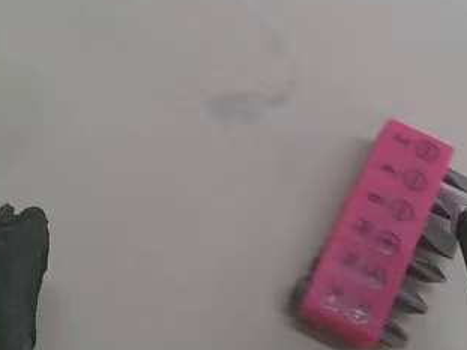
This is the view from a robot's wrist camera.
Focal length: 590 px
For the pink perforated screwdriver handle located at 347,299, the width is 16 mm.
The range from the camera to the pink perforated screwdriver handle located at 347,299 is 111 mm.
